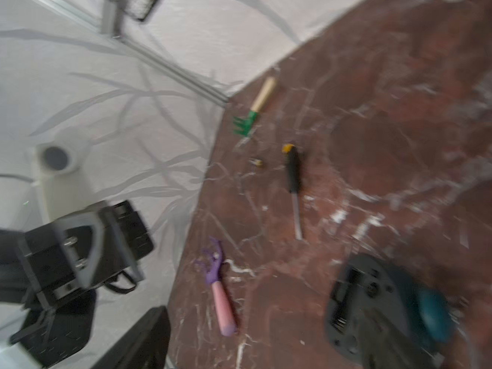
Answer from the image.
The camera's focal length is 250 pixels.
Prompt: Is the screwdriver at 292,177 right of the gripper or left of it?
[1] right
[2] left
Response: 1

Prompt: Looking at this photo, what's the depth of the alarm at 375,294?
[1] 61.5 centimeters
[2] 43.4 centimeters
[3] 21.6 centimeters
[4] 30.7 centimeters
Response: 3

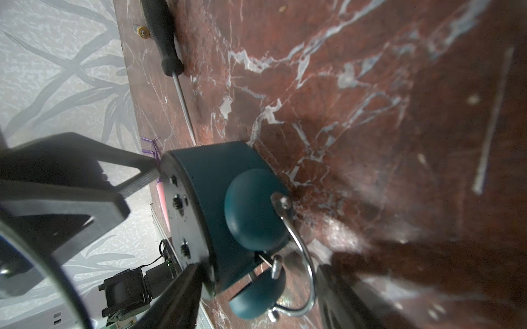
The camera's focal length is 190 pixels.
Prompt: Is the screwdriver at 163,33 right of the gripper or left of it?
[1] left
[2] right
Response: 1

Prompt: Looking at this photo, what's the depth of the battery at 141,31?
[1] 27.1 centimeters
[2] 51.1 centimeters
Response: 1

